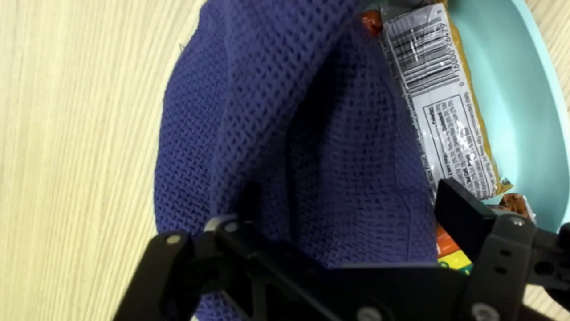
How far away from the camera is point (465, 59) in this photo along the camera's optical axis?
0.506 ft

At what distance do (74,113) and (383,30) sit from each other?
0.25 metres

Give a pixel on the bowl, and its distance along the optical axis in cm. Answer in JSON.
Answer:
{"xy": [511, 98], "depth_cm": 17.3}

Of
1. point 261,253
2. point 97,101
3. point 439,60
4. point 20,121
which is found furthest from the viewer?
point 20,121

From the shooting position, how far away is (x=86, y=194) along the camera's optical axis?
0.928ft

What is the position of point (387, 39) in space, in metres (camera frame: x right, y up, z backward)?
(0.048, 0.057, -0.159)

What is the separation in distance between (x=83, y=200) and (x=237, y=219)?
9.23 inches

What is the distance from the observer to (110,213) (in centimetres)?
28.0

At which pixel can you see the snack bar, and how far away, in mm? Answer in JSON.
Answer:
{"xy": [441, 102], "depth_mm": 159}

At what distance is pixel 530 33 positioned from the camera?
0.15 m

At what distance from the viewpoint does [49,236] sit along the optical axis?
30.9 cm

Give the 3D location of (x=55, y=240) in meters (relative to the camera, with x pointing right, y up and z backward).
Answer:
(-0.220, -0.080, -0.308)

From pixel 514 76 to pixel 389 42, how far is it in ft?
0.22

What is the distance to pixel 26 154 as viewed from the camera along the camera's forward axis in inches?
11.53

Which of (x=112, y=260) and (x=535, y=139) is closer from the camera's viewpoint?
(x=535, y=139)

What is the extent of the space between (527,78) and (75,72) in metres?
0.30

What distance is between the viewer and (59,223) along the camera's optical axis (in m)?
0.30

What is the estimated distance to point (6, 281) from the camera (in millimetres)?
344

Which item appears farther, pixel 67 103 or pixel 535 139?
pixel 67 103
